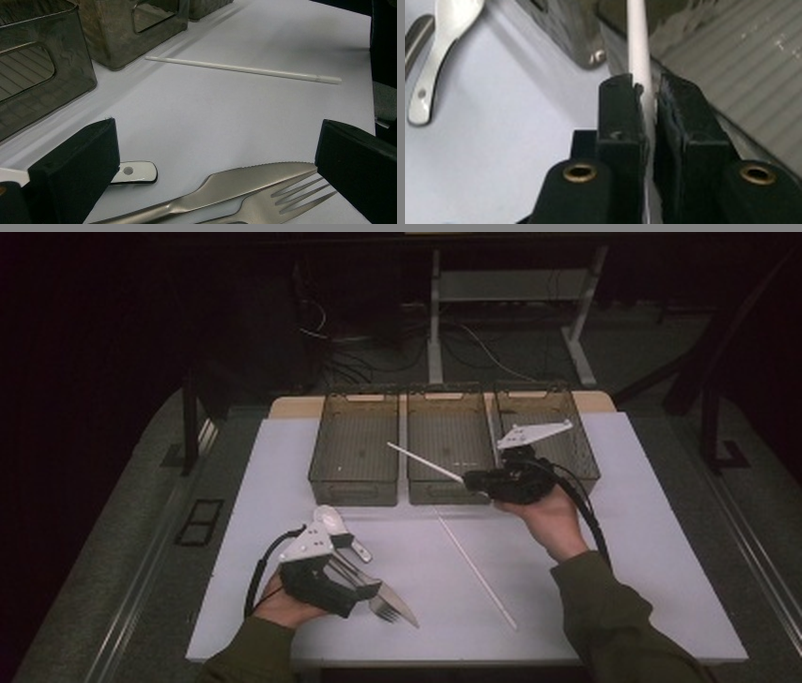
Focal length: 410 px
> Tell me the distance from the camera to point (x=458, y=161). Answer in a sentence.
It's about 25.5 cm away.
> Quick check: how far is point (x=511, y=100) from point (x=458, y=161)? Tell me briefly.
About 5.0 cm, straight-line.
> From the camera, how far is point (x=763, y=124)? Tell me briefly.
Close to 23.8 cm.
> What's the range from the camera to point (x=504, y=59)? Tell me briefly.
29.3 cm.
> Which of the two, point (x=789, y=124) or point (x=712, y=28), is further from the camera? Answer in a sentence.
I think point (x=712, y=28).
> Please tell me the depth of point (x=511, y=100) as seen from the camera. Tell me briefly.
27.2 cm, roughly.
